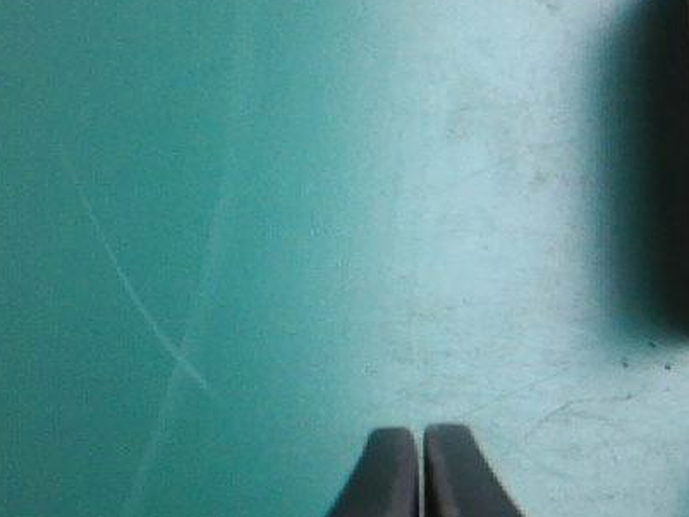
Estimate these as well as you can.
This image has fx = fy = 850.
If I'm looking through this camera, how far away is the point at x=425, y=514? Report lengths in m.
That's 0.101 m.
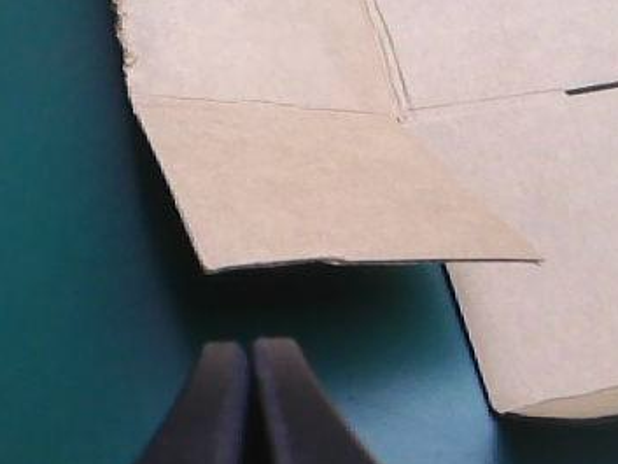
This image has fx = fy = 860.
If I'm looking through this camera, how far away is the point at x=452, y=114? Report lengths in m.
That's 0.301 m.
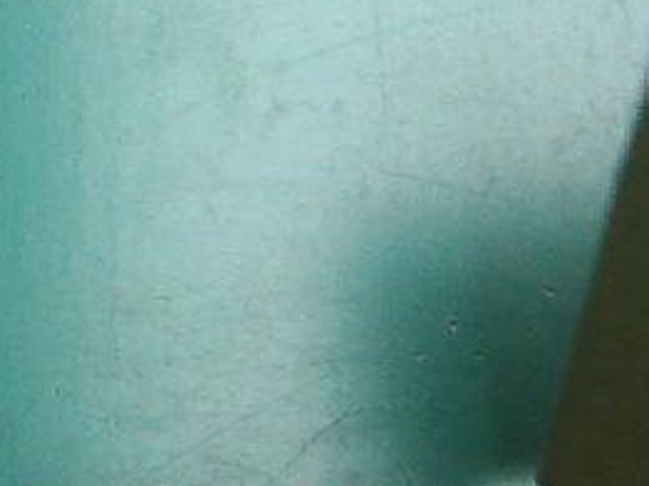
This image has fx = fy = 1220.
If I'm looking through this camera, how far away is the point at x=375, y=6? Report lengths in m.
That's 0.367 m.
